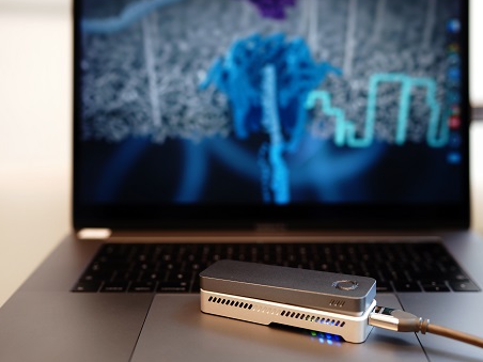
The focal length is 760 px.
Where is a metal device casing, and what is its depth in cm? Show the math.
Position in the image: (287, 315)
Edge pixels: (200, 300), (371, 328)
Span in the image = sqrt((371 - 200)^2 + (328 - 300)^2) = 173 px
Physical span ≈ 10.1 cm
Depth = focal length * physical span / span in the image = 760 * 10.1 / 173 = 44.4 cm
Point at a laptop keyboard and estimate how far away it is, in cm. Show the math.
Position in the image: (299, 255)
Edge pixels: (81, 274), (456, 265)
Span in the image = sqrt((456 - 81)^2 + (274 - 265)^2) = 375 px
Physical span ≈ 27.1 cm
Depth = focal length * physical span / span in the image = 760 * 27.1 / 375 = 54.9 cm
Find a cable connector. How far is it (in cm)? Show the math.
Position in the image: (398, 320)
Edge pixels: (369, 315), (429, 326)
Span in the image = sqrt((429 - 369)^2 + (326 - 315)^2) = 61 px
Physical span ≈ 3.4 cm
Depth = focal length * physical span / span in the image = 760 * 3.4 / 61 = 42.4 cm
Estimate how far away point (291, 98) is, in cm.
63.8
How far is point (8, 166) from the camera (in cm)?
71.7
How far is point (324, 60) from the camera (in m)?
0.638
